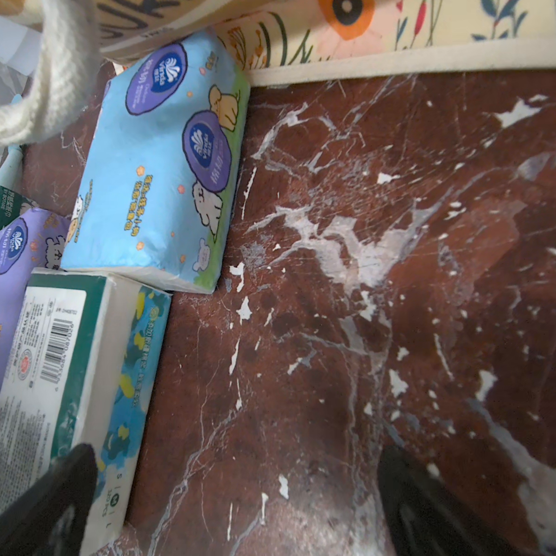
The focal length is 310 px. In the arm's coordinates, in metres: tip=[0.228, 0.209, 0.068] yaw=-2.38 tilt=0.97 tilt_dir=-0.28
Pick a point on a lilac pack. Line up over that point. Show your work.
Lilac pack: pixel (29, 244)
Spot straight below the gripper: (315, 438)
Error right in the image: about -0.192 m
Error up in the image: about 0.117 m
Image right, in the arm's axes = (cos(yaw), sin(yaw)) = (cos(-2.38), sin(-2.38)) = (-0.724, -0.690)
Image up, in the arm's axes = (-sin(yaw), cos(yaw)) = (0.690, -0.724)
Move = error right * image right + error up * image up = -0.192 * (-0.724, -0.690) + 0.117 * (0.690, -0.724) = (0.220, 0.048) m
Goal = tip + move = (0.228, 0.209) + (0.220, 0.048) = (0.448, 0.257) m
Distance to move = sqrt(0.220^2 + 0.048^2) = 0.225 m
Already lined up (within 0.02 m)? 0.225 >= 0.02, so no
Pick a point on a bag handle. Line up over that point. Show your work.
Bag handle: pixel (29, 120)
Spot straight below the gripper: (315, 438)
Error right in the image: about -0.038 m
Error up in the image: about 0.094 m
Image right, in the arm's axes = (cos(yaw), sin(yaw)) = (cos(-2.38), sin(-2.38)) = (-0.724, -0.690)
Image up, in the arm's axes = (-sin(yaw), cos(yaw)) = (0.690, -0.724)
Move = error right * image right + error up * image up = -0.038 * (-0.724, -0.690) + 0.094 * (0.690, -0.724) = (0.092, -0.042) m
Goal = tip + move = (0.228, 0.209) + (0.092, -0.042) = (0.320, 0.167) m
Distance to move = sqrt(0.092^2 + (-0.042)^2) = 0.101 m
Already lined up (within 0.02 m)? 0.101 >= 0.02, so no
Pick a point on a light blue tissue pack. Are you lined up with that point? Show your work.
Light blue tissue pack: pixel (156, 193)
Spot straight below the gripper: (315, 438)
Error right in the image: about -0.050 m
Error up in the image: about 0.106 m
Image right, in the arm's axes = (cos(yaw), sin(yaw)) = (cos(-2.38), sin(-2.38)) = (-0.724, -0.690)
Image up, in the arm's axes = (-sin(yaw), cos(yaw)) = (0.690, -0.724)
Move = error right * image right + error up * image up = -0.050 * (-0.724, -0.690) + 0.106 * (0.690, -0.724) = (0.109, -0.042) m
Goal = tip + move = (0.228, 0.209) + (0.109, -0.042) = (0.337, 0.167) m
Distance to move = sqrt(0.109^2 + (-0.042)^2) = 0.117 m
Lined up (within 0.02 m)? 0.117 >= 0.02, so no
